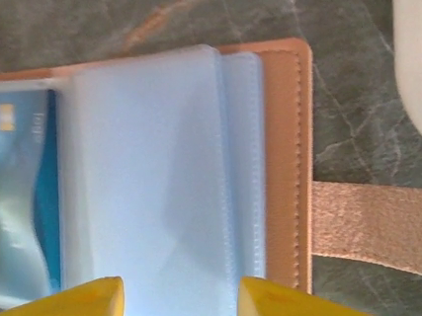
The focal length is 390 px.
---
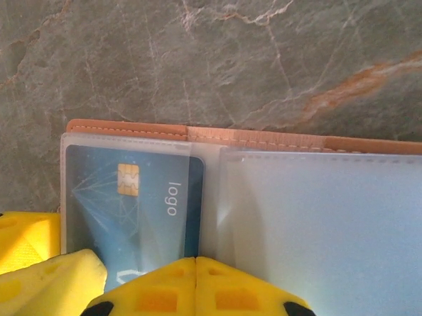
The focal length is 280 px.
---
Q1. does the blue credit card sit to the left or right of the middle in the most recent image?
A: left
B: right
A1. A

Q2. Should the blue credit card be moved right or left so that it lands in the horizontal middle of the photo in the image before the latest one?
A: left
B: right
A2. B

